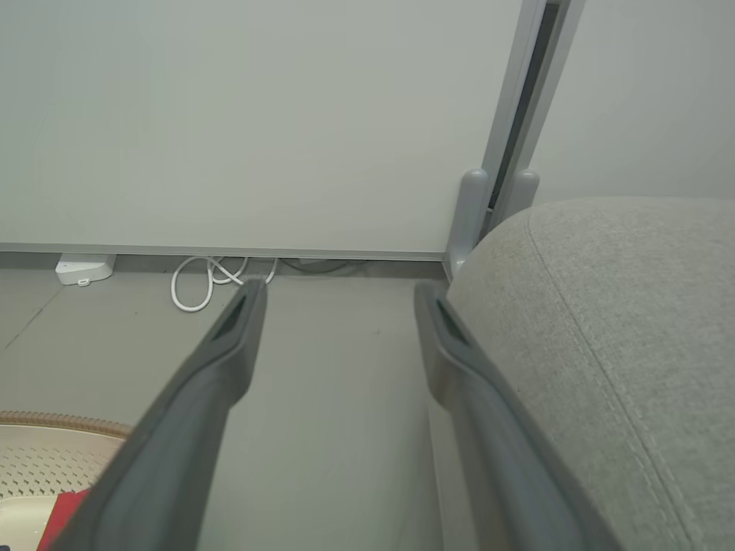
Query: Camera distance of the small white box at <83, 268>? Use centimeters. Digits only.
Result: 67.9
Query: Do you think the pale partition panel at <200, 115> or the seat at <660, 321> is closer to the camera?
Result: seat
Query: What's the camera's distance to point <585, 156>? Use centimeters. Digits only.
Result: 58.1
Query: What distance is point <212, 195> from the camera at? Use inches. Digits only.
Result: 23.6
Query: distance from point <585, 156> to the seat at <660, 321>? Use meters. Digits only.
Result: 0.471
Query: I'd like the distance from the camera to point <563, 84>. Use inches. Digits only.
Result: 20.2
